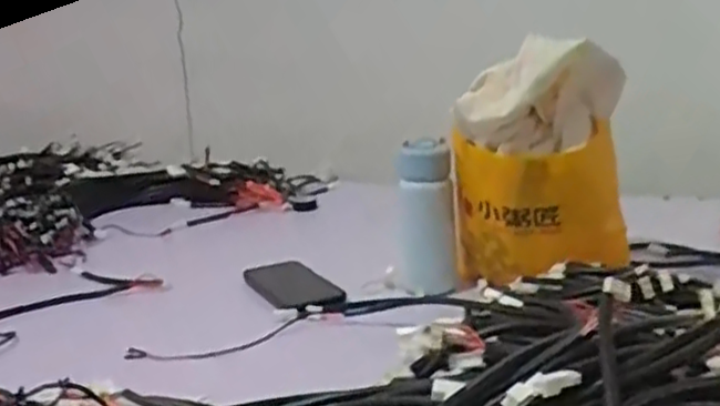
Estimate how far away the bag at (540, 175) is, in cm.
85.8
